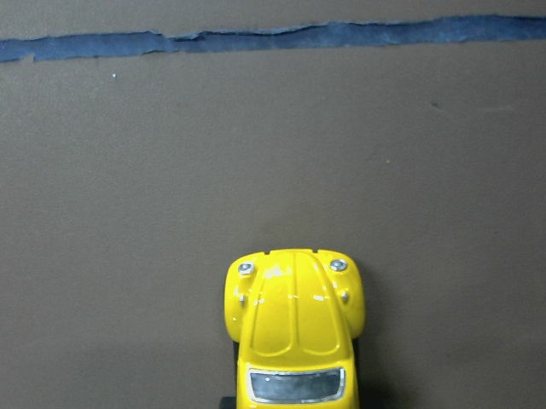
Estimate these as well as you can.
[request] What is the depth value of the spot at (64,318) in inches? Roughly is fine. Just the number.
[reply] 6
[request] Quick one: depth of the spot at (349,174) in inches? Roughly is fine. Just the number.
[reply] 6
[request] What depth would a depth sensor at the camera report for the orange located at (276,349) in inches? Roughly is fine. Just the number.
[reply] Not in the image
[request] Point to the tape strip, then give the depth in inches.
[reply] (273,38), 6 inches
